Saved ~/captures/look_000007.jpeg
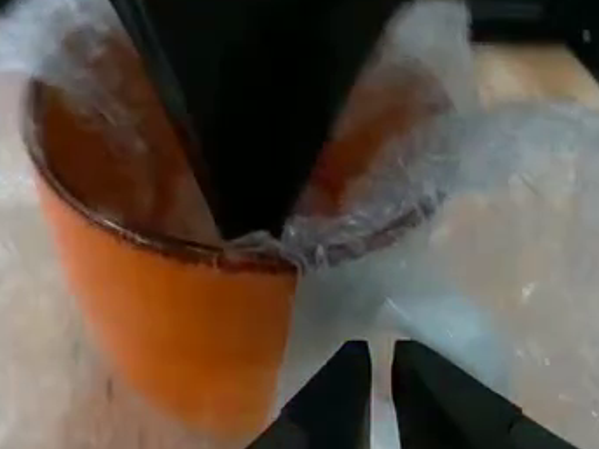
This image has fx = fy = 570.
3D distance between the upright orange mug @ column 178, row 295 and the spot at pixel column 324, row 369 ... 0.04 m
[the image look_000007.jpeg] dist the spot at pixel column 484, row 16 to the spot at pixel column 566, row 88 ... 0.07 m
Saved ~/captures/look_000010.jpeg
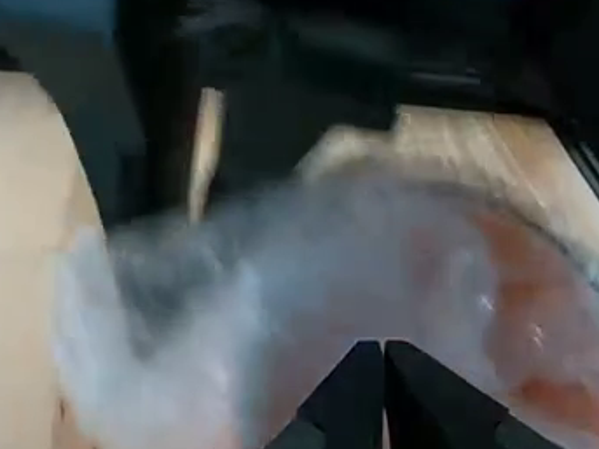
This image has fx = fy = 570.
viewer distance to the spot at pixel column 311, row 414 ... 0.07 m
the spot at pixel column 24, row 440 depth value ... 0.19 m
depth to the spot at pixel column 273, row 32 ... 0.11 m
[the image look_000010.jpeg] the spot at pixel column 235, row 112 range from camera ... 0.12 m
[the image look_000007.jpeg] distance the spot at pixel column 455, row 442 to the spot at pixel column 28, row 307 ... 0.19 m
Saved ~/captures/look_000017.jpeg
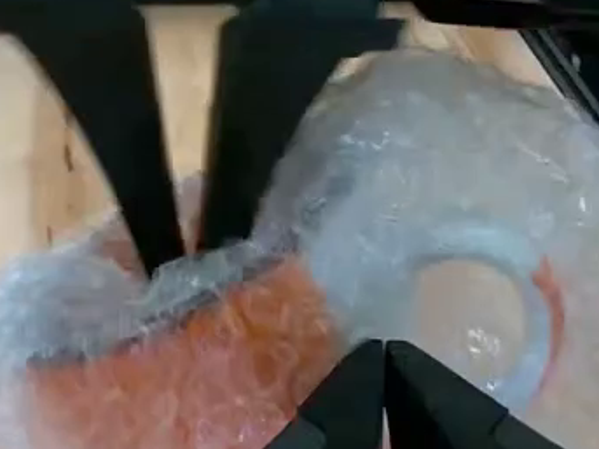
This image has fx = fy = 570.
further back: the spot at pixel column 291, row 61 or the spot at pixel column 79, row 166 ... the spot at pixel column 79, row 166
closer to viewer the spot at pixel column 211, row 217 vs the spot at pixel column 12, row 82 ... the spot at pixel column 211, row 217
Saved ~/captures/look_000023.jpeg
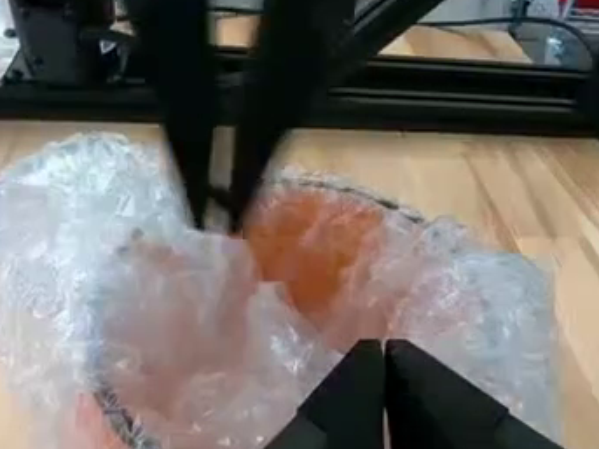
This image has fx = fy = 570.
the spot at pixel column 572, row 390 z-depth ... 0.23 m
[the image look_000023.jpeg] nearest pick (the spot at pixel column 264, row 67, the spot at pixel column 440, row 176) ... the spot at pixel column 264, row 67
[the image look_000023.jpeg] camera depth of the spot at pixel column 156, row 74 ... 0.08 m
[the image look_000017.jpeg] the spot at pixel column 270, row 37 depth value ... 0.11 m
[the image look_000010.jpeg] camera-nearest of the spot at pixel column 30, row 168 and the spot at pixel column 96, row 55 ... the spot at pixel column 96, row 55
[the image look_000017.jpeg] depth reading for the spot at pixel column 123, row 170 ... 0.11 m
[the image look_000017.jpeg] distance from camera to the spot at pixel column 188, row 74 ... 0.34 m
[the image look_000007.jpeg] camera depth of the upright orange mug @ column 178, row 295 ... 0.11 m
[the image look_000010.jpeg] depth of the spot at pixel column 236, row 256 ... 0.13 m
